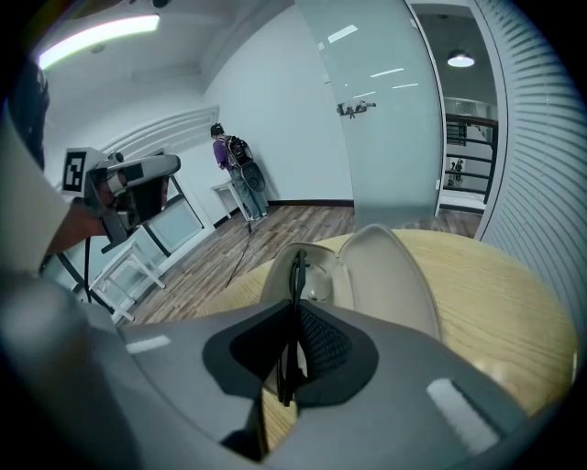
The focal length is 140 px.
Where along the depth axis is point (267, 168), counting from the camera? [centimeters] No need to be exact. Say it as you would aloud. two hundred three centimetres
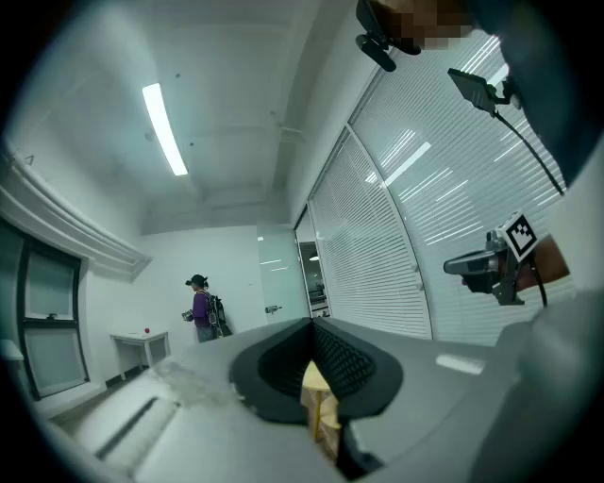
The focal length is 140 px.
Where along the depth axis is point (195, 180), counting from the camera? [centimeters] No need to be exact. Say it as you would aloud. two hundred fourteen centimetres
